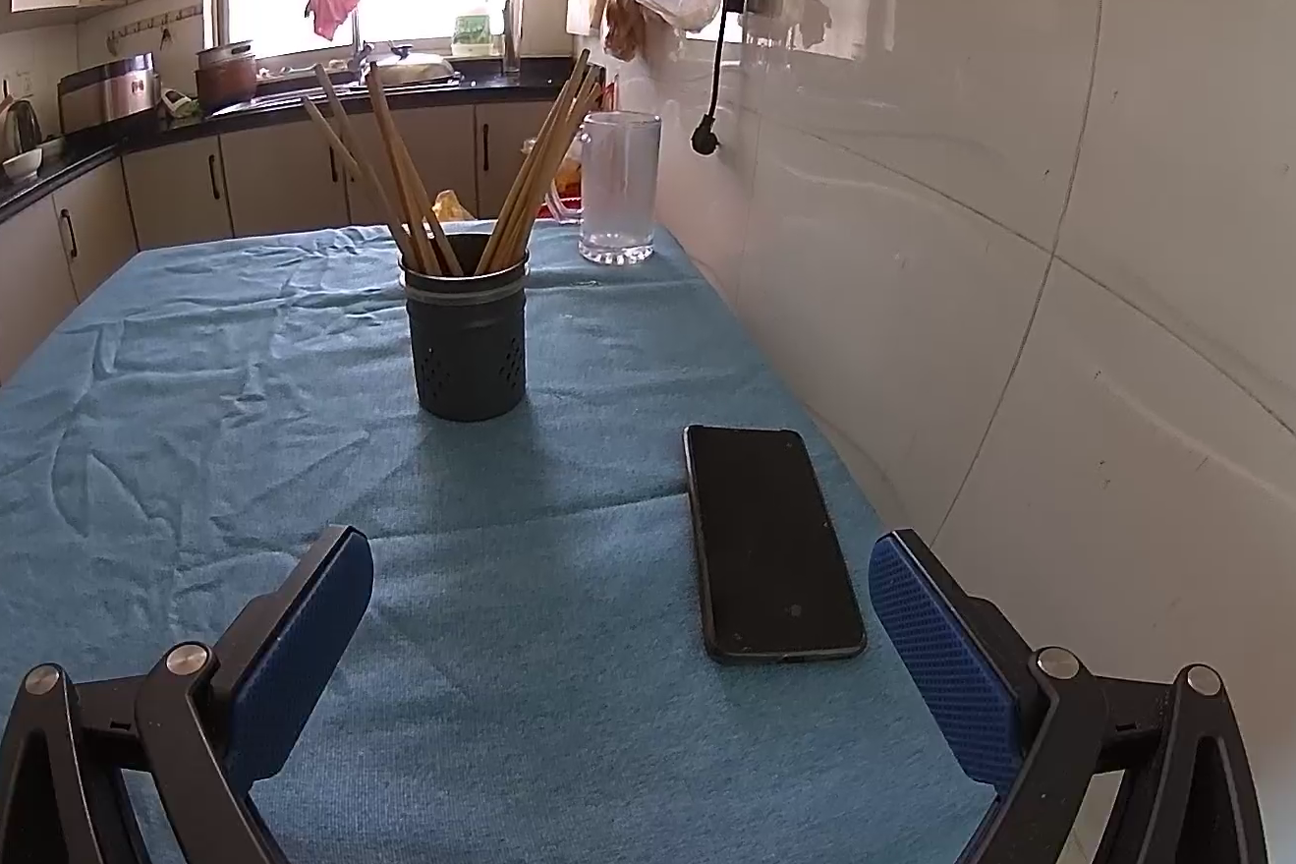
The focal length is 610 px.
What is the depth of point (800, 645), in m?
0.238
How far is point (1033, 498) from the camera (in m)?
0.327
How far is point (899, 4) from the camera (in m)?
0.401
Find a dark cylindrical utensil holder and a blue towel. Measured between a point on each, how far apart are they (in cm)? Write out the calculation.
Dark cylindrical utensil holder: at (470, 322), depth ≈ 34.4 cm
Blue towel: at (524, 762), depth ≈ 19.2 cm
Difference across the image ≈ 18.2 cm
Depth difference = 34.4 - 19.2 = 15.2 cm
Total distance = √(difference across the image² + depth difference²) = √(18.2² + 15.2²) = 23.7 cm
